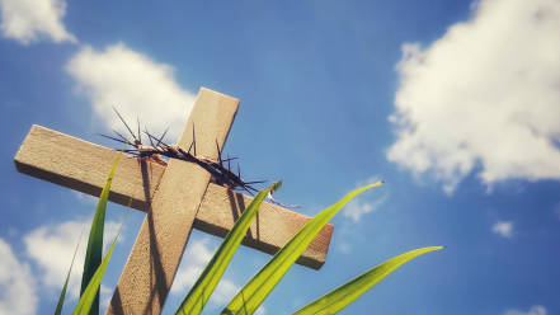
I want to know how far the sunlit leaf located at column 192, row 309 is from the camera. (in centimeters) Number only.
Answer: 26.4
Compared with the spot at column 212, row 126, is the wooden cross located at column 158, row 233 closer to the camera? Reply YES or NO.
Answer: YES
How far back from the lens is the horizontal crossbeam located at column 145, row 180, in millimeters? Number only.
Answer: 331
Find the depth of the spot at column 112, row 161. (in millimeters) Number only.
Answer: 336
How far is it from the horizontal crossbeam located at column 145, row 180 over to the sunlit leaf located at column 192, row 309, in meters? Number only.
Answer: 0.107
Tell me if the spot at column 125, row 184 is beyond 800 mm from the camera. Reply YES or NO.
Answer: NO
